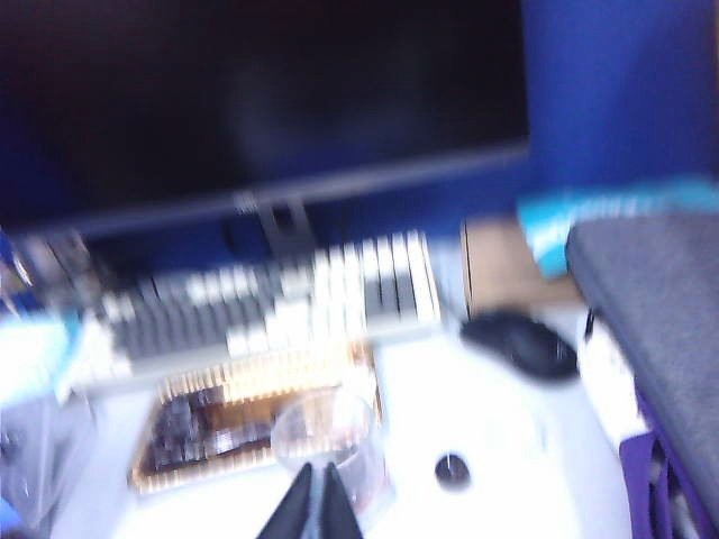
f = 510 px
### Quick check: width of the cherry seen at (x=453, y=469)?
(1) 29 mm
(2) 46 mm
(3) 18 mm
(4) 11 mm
(1)

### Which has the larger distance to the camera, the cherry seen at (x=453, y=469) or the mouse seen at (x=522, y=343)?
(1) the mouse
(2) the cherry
(1)

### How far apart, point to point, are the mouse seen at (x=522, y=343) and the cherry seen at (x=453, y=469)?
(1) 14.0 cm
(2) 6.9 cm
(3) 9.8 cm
(1)

